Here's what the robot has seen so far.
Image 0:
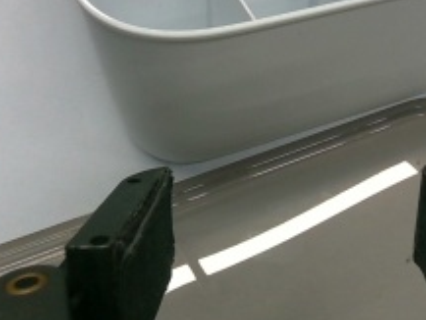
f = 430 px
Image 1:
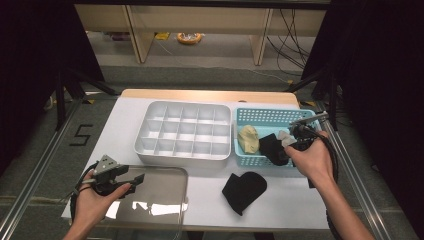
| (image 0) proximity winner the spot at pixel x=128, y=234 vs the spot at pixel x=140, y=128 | spot at pixel x=128, y=234 |
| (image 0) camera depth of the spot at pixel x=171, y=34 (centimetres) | 12.6 |
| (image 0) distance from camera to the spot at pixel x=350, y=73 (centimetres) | 17.0 |
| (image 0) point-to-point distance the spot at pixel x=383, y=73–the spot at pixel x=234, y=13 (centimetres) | 7.0 |
